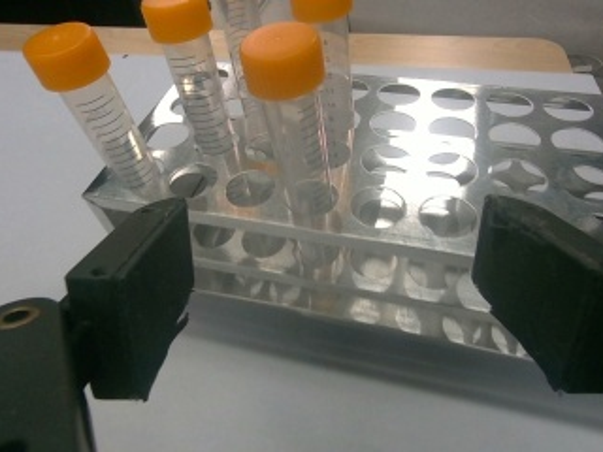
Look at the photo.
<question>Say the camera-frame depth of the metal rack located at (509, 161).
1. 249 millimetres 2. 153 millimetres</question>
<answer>2</answer>
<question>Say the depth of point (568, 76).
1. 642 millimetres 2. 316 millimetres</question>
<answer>2</answer>
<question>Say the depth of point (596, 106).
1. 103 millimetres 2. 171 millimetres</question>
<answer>2</answer>
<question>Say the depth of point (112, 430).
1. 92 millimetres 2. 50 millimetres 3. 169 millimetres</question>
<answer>3</answer>
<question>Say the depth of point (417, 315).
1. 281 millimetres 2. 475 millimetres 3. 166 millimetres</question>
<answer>3</answer>
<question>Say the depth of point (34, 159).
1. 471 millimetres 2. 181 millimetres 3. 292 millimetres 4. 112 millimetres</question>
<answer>3</answer>
